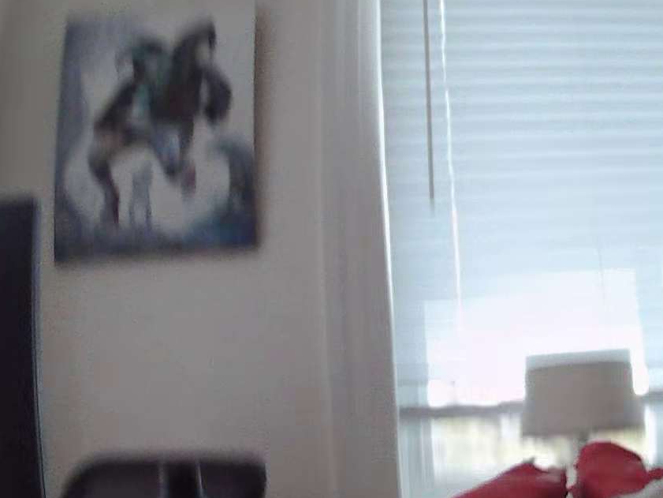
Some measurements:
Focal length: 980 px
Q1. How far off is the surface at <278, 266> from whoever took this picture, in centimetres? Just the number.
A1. 242.9

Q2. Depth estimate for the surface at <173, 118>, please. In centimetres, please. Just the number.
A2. 251.5

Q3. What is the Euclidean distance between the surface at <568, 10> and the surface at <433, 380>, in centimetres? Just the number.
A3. 108.5

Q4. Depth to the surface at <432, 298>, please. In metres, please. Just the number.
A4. 2.445

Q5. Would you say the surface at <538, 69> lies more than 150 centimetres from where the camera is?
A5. yep

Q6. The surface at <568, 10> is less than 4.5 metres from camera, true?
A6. yep

